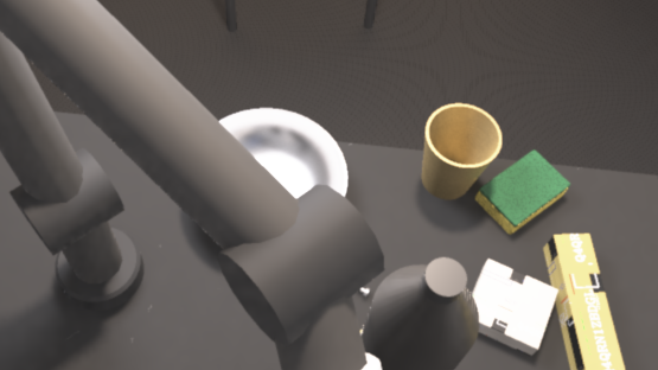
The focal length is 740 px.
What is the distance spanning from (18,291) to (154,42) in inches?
50.73

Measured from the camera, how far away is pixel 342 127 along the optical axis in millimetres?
1904

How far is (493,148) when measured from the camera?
0.865 m

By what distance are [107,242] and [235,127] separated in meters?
0.237

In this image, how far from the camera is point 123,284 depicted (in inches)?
31.49

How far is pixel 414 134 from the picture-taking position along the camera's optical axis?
1909mm

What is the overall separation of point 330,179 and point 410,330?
36.2 centimetres

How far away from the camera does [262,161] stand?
3.037ft

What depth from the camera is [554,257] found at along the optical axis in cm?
86.6

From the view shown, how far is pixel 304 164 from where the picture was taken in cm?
92.2

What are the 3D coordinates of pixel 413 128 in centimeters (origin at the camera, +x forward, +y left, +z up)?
(191.8, -21.6, 14.5)

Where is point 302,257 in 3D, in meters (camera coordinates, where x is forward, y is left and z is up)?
(0.430, 0.015, -0.043)

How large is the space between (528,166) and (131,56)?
24.05 inches

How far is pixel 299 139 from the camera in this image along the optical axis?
3.029 feet
